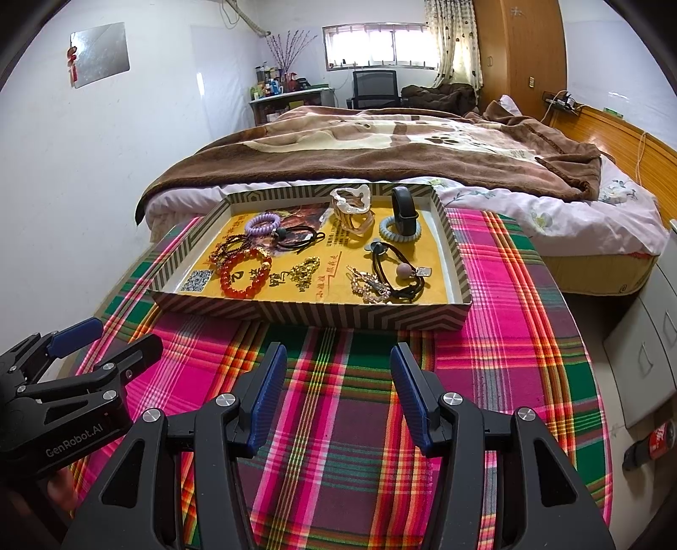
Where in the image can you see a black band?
[401, 211]

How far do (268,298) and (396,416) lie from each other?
162mm

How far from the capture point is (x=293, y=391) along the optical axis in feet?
0.601

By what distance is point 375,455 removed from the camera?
0.466ft

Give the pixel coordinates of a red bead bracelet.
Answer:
[244,276]

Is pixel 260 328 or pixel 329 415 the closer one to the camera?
pixel 329 415

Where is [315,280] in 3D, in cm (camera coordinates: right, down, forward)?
(-2.1, -0.4, 26.5)

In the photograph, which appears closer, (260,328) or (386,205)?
(260,328)

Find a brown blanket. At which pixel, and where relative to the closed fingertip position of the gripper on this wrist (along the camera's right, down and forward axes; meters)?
(381, 147), offset (0.149, -0.486, 0.637)

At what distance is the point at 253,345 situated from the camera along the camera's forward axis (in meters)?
0.218

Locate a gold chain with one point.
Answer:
(304, 269)

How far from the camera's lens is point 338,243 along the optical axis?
30.5 centimetres

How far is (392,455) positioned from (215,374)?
15.6 centimetres

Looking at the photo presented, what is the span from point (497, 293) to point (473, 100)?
2.540 meters

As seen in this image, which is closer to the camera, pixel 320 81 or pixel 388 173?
pixel 388 173

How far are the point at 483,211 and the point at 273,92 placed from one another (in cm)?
253.9

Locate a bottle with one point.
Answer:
(652, 440)

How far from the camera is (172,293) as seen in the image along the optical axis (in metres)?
0.225

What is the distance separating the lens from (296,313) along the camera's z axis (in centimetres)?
21.2

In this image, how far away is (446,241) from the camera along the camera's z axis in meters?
0.269

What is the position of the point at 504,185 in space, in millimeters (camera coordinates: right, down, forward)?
(444, -259, 547)

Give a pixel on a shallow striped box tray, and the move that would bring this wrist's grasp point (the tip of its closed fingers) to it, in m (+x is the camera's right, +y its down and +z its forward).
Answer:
[312,316], offset (-0.020, -0.010, 0.082)

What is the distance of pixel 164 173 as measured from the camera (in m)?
0.682
